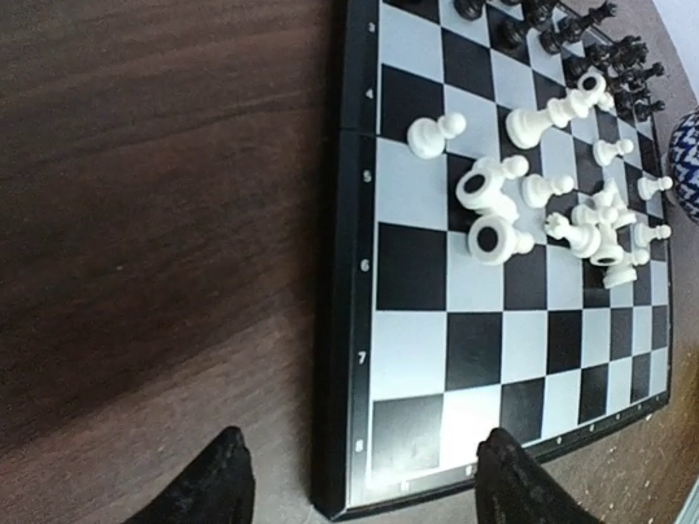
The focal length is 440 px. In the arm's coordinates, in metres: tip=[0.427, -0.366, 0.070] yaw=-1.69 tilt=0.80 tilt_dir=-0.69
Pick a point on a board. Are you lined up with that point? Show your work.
Board: at (445, 348)
Spot straight below the gripper: (284, 407)
Error right in the image ≈ 0.058 m
Error up in the image ≈ 0.021 m
Image right, in the arm's axes = (cos(yaw), sin(yaw)) = (cos(-1.69), sin(-1.69)) = (-0.119, -0.993)
Image up, in the arm's axes = (-sin(yaw), cos(yaw)) = (0.993, -0.119)
Move = error right · image right + error up · image up = 0.058 · (-0.119, -0.993) + 0.021 · (0.993, -0.119) = (0.014, -0.060) m
Target = tip + move = (0.427, -0.366) + (0.014, -0.060) = (0.441, -0.426) m
Distance to move = √(0.014² + (-0.060)²) = 0.062 m
Lined up (within 0.02 m)? 0.062 ≥ 0.02, so no
